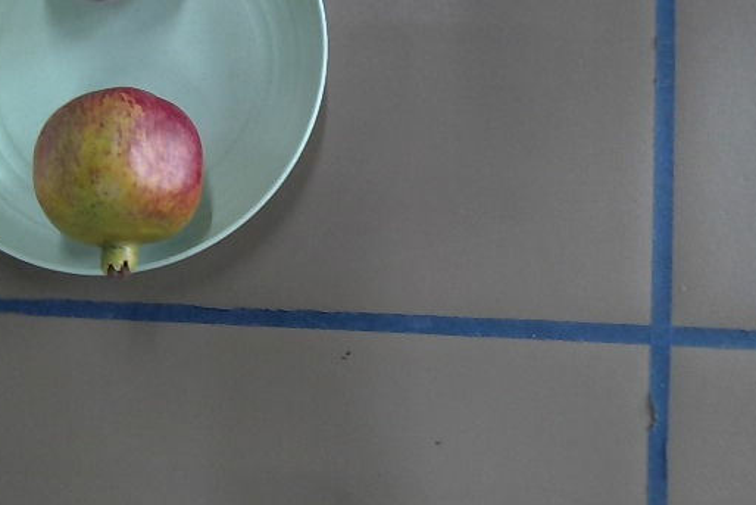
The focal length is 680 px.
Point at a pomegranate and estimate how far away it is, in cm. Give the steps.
Position in the image: (119, 152)
Edge pixels: (54, 225), (185, 113)
Size in the image = sqrt((185 - 54)**2 + (225 - 113)**2) = 172 px
Physical size ~ 7.8 cm
Distance from the camera = focal length * physical size / size in the image = 680 * 7.8 / 172 = 30.8 cm
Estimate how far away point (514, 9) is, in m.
0.366
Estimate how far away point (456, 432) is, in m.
0.352
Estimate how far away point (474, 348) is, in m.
0.355
